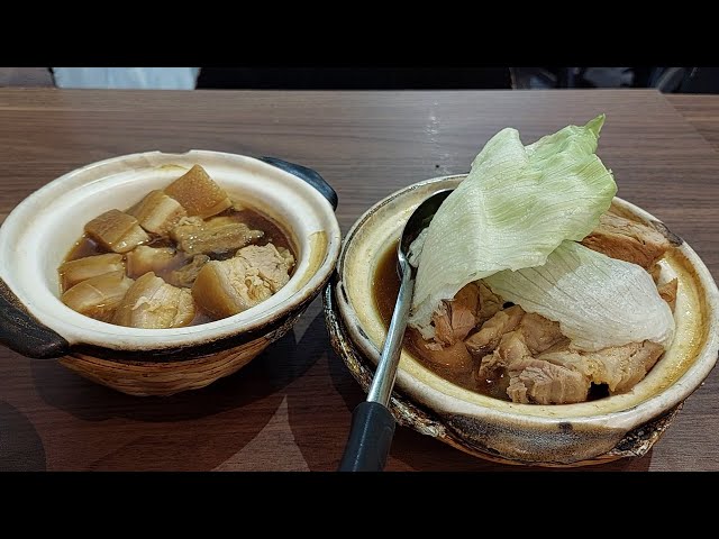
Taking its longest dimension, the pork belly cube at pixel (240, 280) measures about 5.6 cm.
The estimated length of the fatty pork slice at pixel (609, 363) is 6.1 cm.
